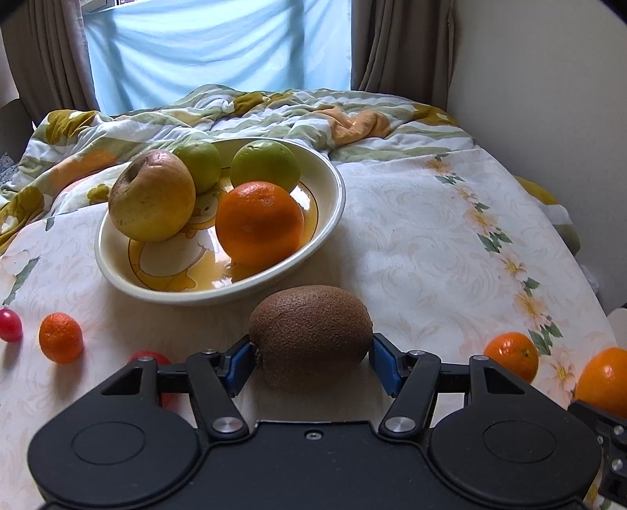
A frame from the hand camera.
Depth estimate for the orange at x=259, y=219, please.
[A] 6.3 inches
[B] 3.2 inches
-> A
Find how much deeper the rumpled quilt at x=274, y=113 is than the cream bowl at x=337, y=204 in this image.
[A] 86.4 inches
[B] 24.5 inches
[C] 46.0 inches
[D] 162.2 inches
-> B
How far does the brown kiwi at x=309, y=329 lie from the point of view of this shot?
[A] 4.5 inches
[B] 9.5 inches
-> A
Am I right that the surface at x=510, y=274 is closer to the camera than the apple at x=153, y=195, or not?
[A] Yes
[B] No
-> B
distance camera the surface at x=513, y=359
[A] 14.3 inches
[B] 4.8 inches
[C] 8.3 inches
-> B
Estimate the distance between the camera and the surface at x=321, y=450.
[A] 2.1 inches
[B] 1.3 inches
-> A
How much is the distance from the brown kiwi at x=309, y=329 to the apple at x=153, y=195?
[A] 10.2 inches
[B] 2.7 inches
[C] 5.3 inches
[D] 1.4 inches
-> C
Nearer to camera: the surface at x=160, y=450, or the surface at x=180, y=129?
[A] the surface at x=180, y=129
[B] the surface at x=160, y=450
-> B
